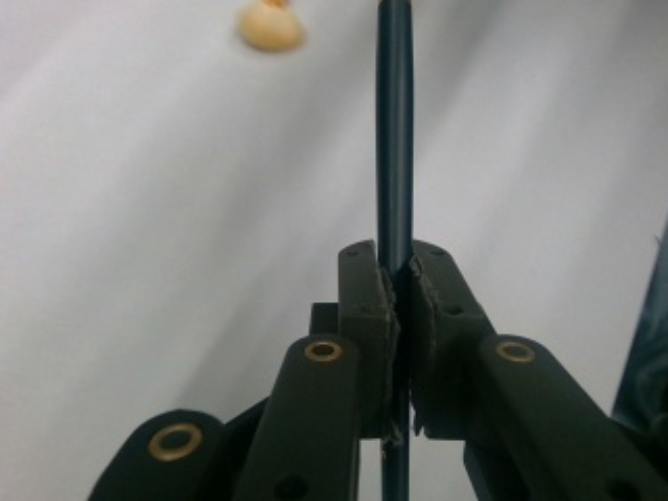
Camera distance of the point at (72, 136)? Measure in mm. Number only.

188

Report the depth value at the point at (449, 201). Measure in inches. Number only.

7.3

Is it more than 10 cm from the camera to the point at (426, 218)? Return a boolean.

True

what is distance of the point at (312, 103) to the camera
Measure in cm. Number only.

19.7

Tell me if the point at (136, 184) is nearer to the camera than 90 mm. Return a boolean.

False

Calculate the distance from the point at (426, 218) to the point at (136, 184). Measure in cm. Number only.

11.7

